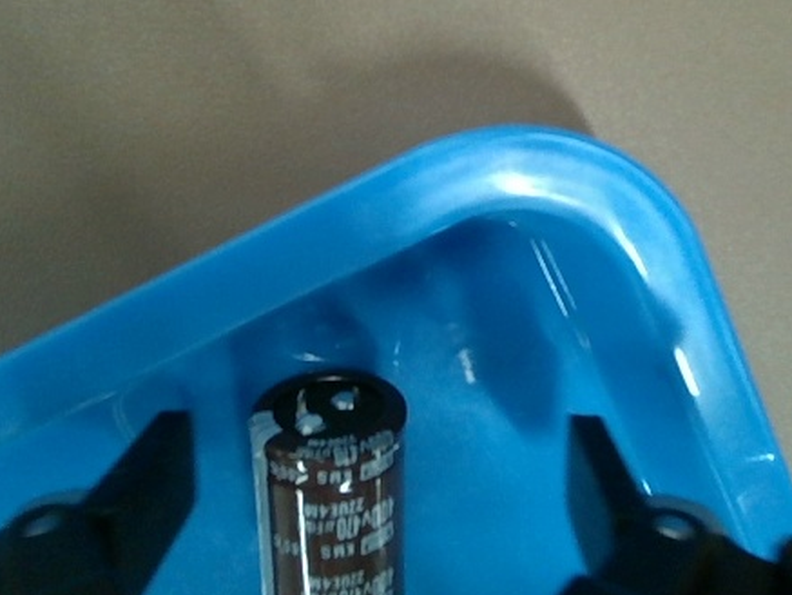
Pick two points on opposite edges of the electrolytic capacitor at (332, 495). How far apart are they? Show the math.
Physical span ≈ 2.7 cm
Opposite edges: (258, 495), (401, 495)
Apparent span = 401 - 258 = 143 px
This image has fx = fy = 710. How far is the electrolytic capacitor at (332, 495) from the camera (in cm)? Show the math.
Depth = focal length × physical span / apparent span = 710 × 2.7 / 143 = 13.4 cm
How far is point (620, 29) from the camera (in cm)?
13.7
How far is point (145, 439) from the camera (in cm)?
13.7
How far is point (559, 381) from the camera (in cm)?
15.6
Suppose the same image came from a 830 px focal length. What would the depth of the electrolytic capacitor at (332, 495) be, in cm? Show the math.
Depth = focal length × physical span / apparent span = 830 × 2.7 / 143 = 15.7 cm
